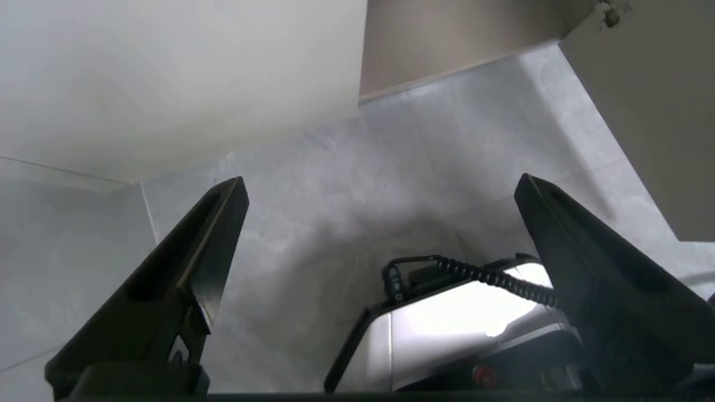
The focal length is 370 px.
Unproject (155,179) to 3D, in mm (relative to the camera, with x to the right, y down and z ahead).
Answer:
(-390, -52, 703)

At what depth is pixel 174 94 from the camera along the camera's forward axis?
380 millimetres

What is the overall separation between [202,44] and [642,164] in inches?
27.45

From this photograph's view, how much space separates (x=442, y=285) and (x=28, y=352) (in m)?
0.47

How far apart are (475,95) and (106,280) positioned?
0.74 metres

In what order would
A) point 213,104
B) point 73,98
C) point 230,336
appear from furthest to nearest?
point 230,336, point 213,104, point 73,98

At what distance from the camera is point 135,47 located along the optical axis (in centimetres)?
29.0

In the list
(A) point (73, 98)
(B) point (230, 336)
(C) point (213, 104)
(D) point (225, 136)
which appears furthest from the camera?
(B) point (230, 336)

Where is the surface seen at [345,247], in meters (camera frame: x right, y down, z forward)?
(-0.022, 0.081, 0.719)

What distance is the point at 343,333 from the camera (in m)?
0.70

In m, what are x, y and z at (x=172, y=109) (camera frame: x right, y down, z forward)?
(-0.209, -0.109, 0.411)

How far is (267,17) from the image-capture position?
30.9 cm

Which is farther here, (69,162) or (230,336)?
(230,336)

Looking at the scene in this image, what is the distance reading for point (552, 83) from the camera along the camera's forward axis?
2.562 feet

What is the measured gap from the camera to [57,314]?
1.393 ft

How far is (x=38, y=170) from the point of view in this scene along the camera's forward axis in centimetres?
42.9

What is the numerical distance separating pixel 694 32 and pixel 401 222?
1.648 feet

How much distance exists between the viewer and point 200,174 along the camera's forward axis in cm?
71.5

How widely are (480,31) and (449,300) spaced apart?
19.08 inches

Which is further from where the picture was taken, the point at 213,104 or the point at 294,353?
the point at 294,353

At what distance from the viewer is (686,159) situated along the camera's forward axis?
0.54 m

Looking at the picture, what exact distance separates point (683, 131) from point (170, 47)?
2.209 feet

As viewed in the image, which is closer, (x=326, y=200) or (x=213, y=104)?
(x=213, y=104)
